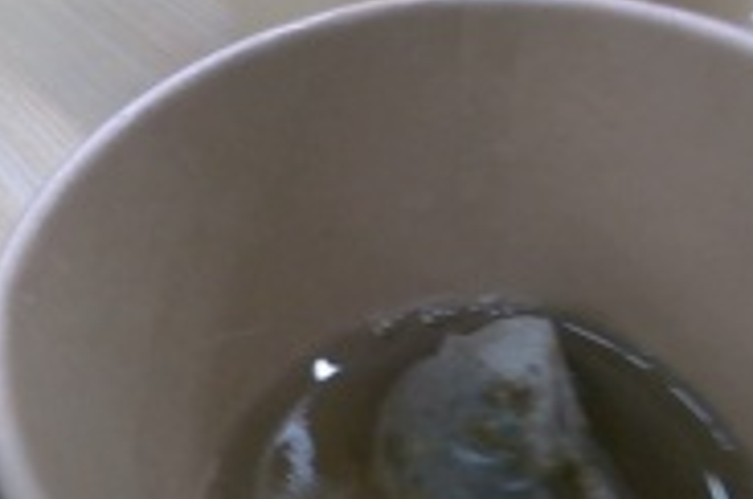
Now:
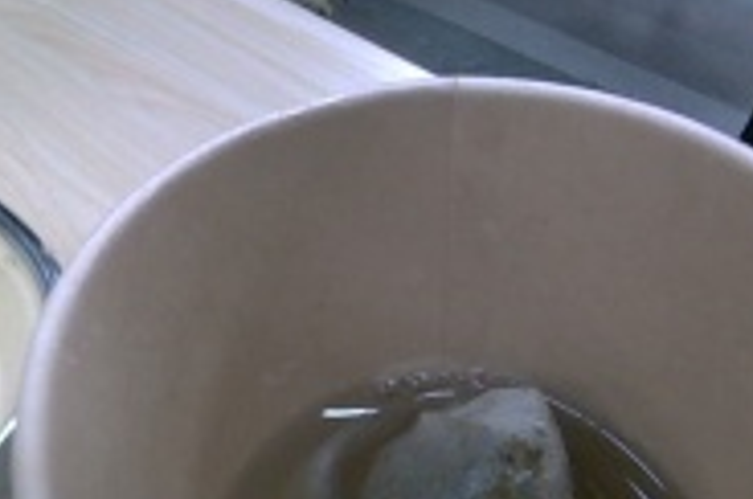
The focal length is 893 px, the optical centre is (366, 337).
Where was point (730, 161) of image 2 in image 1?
moved
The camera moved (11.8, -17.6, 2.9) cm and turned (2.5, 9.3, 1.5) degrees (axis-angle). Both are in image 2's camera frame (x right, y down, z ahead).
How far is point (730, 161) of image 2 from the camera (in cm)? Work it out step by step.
Match in image 1: it moved, so can't triangulate
Depth ≈ 9.0 cm
